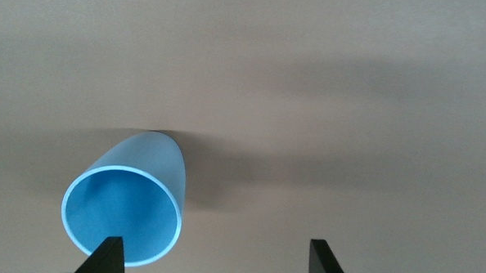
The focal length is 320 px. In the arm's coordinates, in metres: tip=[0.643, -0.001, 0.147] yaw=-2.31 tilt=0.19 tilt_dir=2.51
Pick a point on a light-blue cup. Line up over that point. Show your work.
Light-blue cup: at (128, 196)
Going straight down, the gripper lands at: (224, 146)
Offset right in the picture ≈ -0.087 m
Offset up in the picture ≈ -0.035 m
Picture right, in the arm's axes = (cos(yaw), sin(yaw)) = (cos(-2.31), sin(-2.31)) = (-0.674, -0.739)
Picture up, in the arm's axes = (-sin(yaw), cos(yaw)) = (0.739, -0.674)
Move = offset right * picture right + offset up * picture up = -0.087 * (-0.674, -0.739) + (-0.035) * (0.739, -0.674) = (0.033, 0.088) m
Goal = tip + move = (0.643, -0.001) + (0.033, 0.088) = (0.676, 0.087) m
Distance to move = sqrt(0.033^2 + 0.088^2) = 0.094 m
Already lined up (within 0.02 m)? 0.094 >= 0.02, so no
